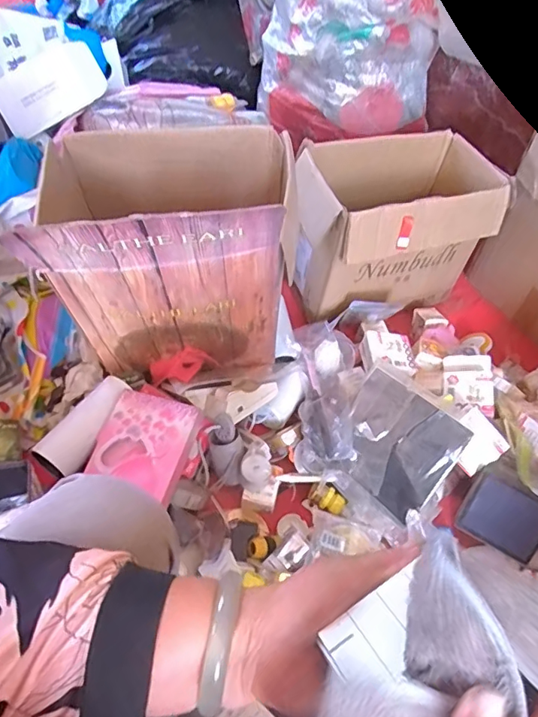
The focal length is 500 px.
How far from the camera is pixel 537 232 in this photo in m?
1.016

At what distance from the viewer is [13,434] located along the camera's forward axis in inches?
33.61

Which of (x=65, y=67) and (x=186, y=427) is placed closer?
(x=186, y=427)

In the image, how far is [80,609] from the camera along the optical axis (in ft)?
0.905

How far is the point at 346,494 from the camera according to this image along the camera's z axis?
836 mm

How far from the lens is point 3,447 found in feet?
2.720

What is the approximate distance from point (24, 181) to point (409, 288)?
831 millimetres

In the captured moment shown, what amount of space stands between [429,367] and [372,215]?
0.993 feet

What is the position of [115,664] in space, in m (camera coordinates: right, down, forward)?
(-0.082, 0.164, 0.269)

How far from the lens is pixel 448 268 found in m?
1.100

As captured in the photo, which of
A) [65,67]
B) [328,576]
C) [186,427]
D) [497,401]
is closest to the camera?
[328,576]

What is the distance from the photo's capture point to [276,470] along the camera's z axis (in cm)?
88.5

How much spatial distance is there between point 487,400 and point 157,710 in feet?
2.458

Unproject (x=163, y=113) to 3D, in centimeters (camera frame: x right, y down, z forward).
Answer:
(-21.6, -49.9, 102.5)

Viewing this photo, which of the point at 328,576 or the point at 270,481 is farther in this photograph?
the point at 270,481

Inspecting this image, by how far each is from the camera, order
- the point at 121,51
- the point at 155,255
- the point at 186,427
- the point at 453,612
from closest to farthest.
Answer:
the point at 453,612, the point at 155,255, the point at 186,427, the point at 121,51

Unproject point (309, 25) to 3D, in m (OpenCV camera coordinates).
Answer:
(0.088, -0.725, 1.093)

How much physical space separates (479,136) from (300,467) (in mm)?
1114

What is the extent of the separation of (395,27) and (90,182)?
754 millimetres

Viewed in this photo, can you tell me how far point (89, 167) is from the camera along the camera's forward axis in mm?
724

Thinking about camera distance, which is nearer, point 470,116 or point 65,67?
point 65,67

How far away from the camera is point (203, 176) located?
0.838 m

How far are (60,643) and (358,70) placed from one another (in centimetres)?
118.9
